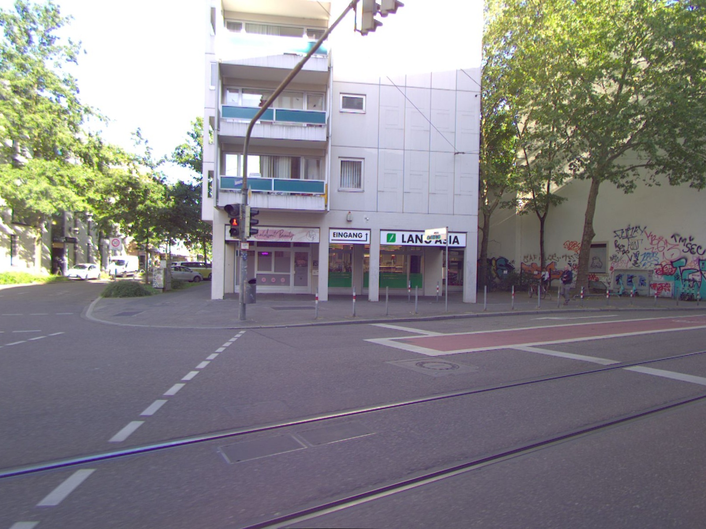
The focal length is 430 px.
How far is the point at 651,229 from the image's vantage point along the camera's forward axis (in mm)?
27913

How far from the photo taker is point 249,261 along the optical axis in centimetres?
2301

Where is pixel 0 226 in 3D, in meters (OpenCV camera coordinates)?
(-29.05, -2.97, 34.35)

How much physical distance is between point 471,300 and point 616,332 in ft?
30.5

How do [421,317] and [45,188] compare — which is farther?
[45,188]

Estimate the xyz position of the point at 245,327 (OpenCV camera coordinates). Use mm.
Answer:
(-2783, 1569, 11063)

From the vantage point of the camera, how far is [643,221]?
28.3m

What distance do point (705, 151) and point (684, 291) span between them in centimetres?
752

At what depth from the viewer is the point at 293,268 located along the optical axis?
23410 millimetres

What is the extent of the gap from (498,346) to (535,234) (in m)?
28.5

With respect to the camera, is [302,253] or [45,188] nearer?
[302,253]

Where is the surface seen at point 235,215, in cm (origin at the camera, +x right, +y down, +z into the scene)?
(-338, -136, 1229)

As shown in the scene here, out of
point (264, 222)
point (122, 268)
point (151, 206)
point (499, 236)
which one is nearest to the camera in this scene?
point (264, 222)

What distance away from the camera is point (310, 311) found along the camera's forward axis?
47.8 ft

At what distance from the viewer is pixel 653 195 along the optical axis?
2789cm

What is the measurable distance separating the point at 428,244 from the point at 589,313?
9.50m

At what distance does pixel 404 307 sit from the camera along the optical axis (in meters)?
16.6

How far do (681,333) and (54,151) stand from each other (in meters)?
41.5

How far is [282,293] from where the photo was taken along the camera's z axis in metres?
23.0

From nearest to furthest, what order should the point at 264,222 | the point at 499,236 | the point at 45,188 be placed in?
the point at 264,222, the point at 45,188, the point at 499,236

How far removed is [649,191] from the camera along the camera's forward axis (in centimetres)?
2804

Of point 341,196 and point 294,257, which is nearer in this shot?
point 341,196

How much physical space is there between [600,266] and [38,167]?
4053 centimetres
